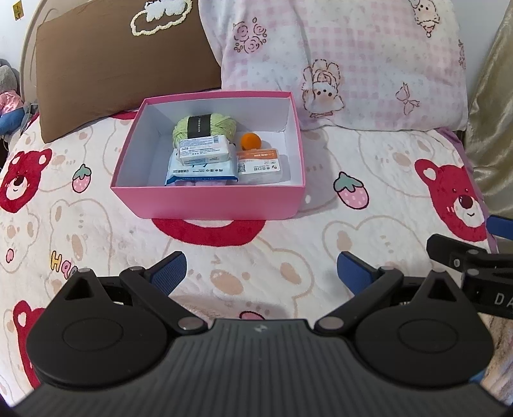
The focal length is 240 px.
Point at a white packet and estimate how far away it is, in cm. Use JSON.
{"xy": [204, 150], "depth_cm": 37.8}
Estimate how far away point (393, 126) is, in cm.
48.8
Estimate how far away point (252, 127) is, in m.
0.49
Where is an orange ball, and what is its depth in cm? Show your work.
Position in the image: (251, 141)
Edges: (240, 141), (261, 141)
Size in the image = 261 - 240 = 21 px
Real size: about 4.0 cm
Depth = focal length * real size / size in the image = 240 * 4.0 / 21 = 45.7 cm
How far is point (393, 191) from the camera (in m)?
0.42
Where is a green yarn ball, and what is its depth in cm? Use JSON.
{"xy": [205, 127], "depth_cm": 41.2}
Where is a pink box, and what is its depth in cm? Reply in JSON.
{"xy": [208, 202], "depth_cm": 34.6}
